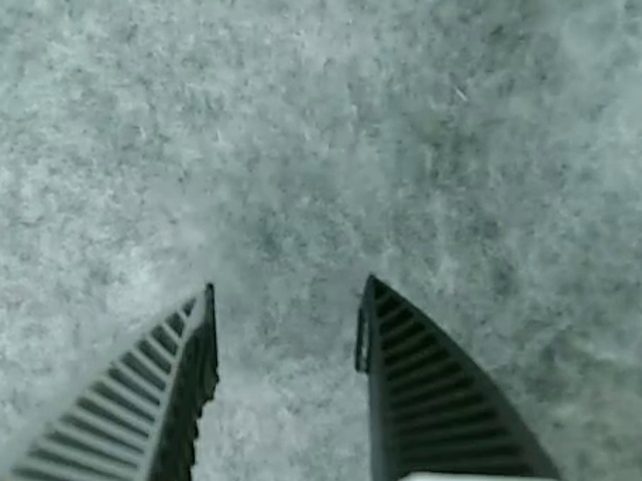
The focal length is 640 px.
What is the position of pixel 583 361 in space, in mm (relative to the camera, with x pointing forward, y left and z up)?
(152, -61, -28)

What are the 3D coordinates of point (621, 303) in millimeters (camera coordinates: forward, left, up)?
(152, -69, -15)

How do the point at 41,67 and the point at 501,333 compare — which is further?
the point at 501,333

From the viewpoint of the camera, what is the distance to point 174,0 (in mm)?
129

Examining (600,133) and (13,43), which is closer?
(13,43)

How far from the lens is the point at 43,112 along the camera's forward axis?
0.127m

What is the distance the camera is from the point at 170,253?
135 millimetres

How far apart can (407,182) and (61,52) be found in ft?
0.254

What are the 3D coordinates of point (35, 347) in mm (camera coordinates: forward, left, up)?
(135, 62, -23)

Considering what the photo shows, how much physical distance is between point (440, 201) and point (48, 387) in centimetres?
9.5

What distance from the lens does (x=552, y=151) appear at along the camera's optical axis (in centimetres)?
14.5

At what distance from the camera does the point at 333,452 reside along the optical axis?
5.78 inches

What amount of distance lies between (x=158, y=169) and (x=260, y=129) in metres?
0.023

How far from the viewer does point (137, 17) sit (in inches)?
5.04

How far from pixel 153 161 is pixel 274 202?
0.089 feet

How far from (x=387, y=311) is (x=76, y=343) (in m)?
0.067

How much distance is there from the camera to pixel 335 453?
147 millimetres

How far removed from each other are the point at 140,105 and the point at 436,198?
0.067 m

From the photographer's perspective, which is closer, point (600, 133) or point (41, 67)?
point (41, 67)

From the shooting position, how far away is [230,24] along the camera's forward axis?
0.131 meters

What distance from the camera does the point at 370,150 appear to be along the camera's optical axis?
0.139m
